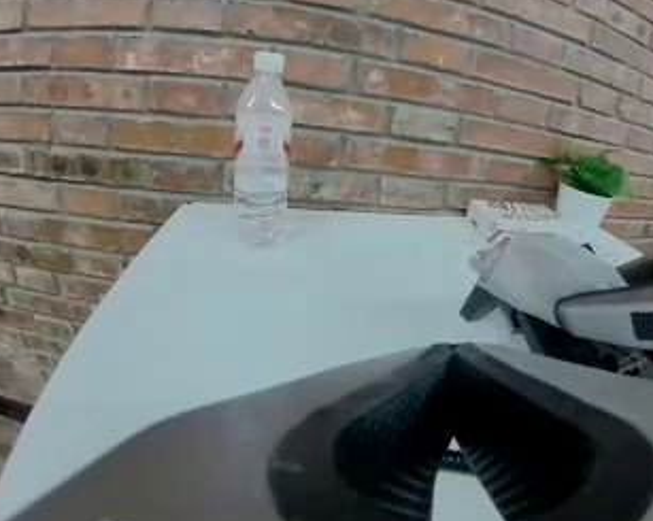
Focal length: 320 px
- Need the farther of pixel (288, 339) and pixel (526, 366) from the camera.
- pixel (288, 339)
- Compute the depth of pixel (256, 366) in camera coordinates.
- 27.3 cm
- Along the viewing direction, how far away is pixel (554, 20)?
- 35.0 cm
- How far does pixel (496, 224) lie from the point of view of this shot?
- 45.3 cm
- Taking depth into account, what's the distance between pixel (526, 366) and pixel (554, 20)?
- 60.2 cm
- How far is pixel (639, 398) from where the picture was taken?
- 4.7 cm
